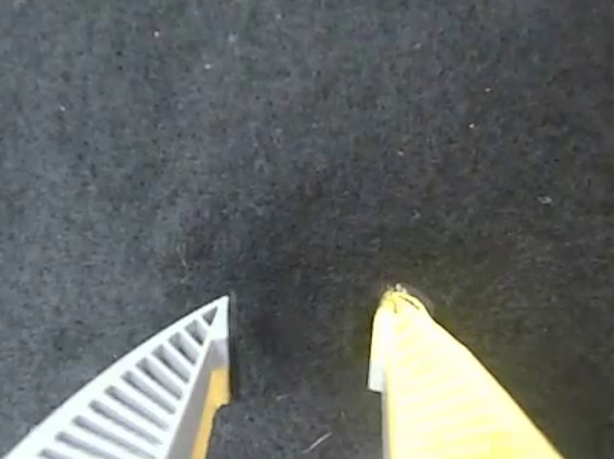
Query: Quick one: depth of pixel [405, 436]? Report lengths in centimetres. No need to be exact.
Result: 9 cm or so.
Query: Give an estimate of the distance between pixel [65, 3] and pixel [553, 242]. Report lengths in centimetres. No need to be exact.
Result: Close to 11 cm.
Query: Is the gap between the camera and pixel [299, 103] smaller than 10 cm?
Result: No
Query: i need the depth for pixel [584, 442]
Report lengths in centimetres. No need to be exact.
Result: Pixel [584, 442] sits about 14 cm away.
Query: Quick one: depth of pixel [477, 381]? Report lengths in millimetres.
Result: I'd estimate 102 mm.
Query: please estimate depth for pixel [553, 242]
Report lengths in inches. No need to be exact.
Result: Around 5 in.
